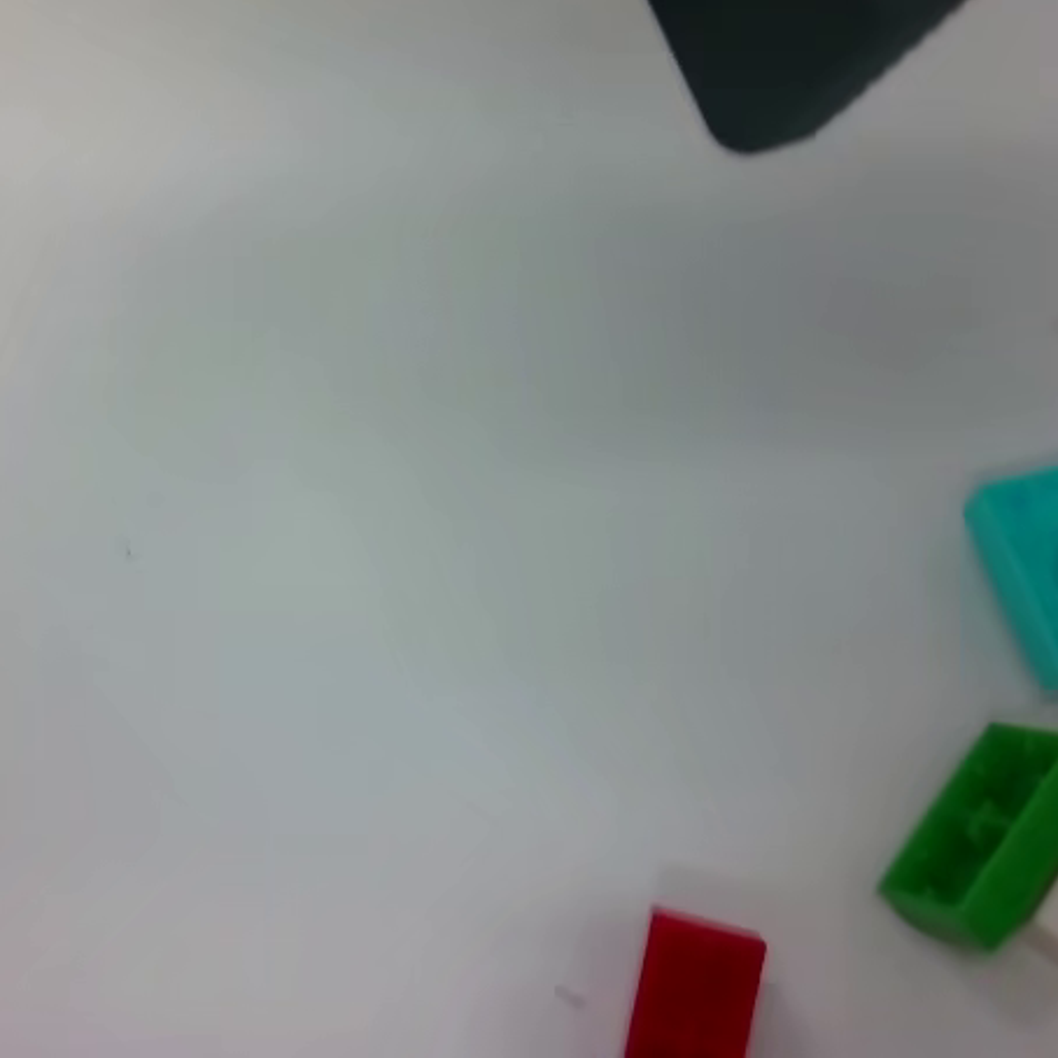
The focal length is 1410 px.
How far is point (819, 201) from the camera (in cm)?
25.5
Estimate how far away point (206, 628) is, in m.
0.229
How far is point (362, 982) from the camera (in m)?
0.205
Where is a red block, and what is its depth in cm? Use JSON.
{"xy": [695, 984], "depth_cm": 19.5}
